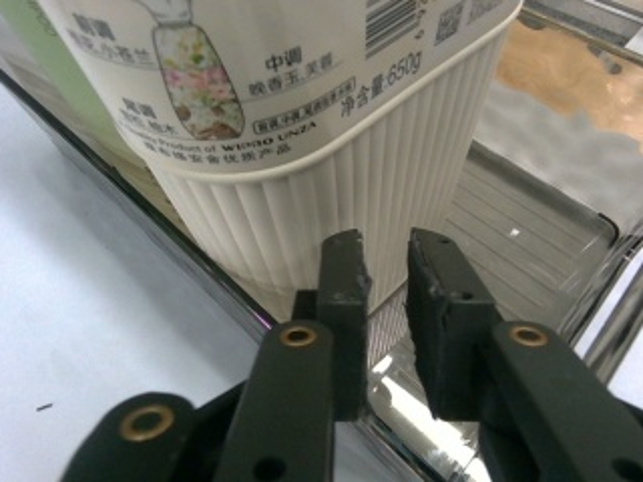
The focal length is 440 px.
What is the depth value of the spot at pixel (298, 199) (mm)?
86

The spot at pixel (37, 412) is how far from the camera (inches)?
7.0

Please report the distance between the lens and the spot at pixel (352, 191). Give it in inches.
3.5

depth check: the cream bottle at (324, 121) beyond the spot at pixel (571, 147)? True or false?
false

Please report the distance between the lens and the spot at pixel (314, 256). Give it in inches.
3.5

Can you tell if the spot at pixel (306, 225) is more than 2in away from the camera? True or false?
true

